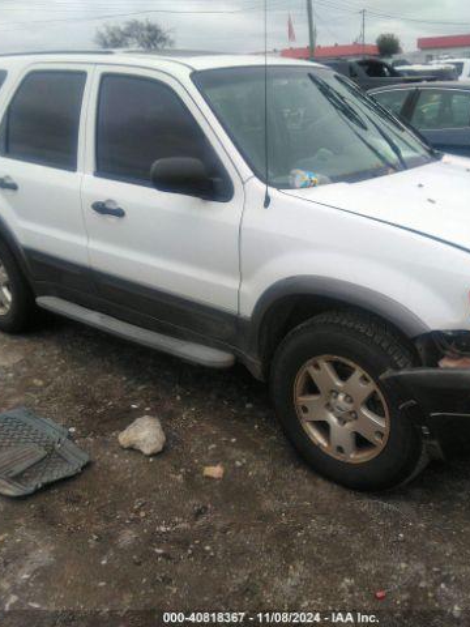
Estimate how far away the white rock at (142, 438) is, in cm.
340.0
